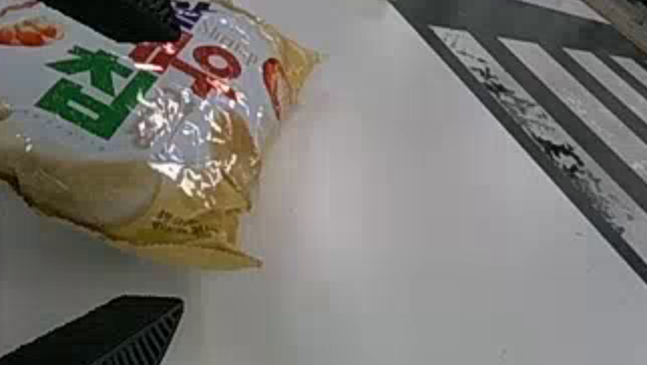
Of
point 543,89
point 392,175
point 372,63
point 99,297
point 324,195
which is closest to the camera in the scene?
point 99,297

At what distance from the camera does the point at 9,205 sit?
0.223 m

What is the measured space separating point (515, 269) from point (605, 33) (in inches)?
225.70

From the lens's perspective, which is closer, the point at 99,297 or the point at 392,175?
the point at 99,297

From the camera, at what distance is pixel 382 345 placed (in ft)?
0.812

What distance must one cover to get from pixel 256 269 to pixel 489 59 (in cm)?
287.1

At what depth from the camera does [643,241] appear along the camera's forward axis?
196.5cm

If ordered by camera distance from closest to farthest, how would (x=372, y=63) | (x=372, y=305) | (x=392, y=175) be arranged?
(x=372, y=305) < (x=392, y=175) < (x=372, y=63)

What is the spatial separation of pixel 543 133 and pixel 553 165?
278 millimetres

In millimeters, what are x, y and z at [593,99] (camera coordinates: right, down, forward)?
(1957, -604, 3033)

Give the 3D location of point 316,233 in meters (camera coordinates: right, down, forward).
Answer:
(-0.004, 0.033, 0.284)

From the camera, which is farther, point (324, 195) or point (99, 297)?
point (324, 195)

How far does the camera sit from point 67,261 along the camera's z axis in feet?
0.708

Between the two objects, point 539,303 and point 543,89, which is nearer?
point 539,303

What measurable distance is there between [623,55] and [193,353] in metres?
5.462

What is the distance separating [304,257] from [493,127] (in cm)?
31.2

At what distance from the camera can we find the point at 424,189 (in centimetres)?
35.7

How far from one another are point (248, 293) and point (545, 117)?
2.646 m

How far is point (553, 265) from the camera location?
1.157 ft

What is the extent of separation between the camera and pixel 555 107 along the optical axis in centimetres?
264.6

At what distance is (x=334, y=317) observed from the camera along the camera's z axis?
24.9 centimetres

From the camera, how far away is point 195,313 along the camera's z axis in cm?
22.2

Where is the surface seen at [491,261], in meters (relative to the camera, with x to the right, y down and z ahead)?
(0.128, 0.060, 0.328)
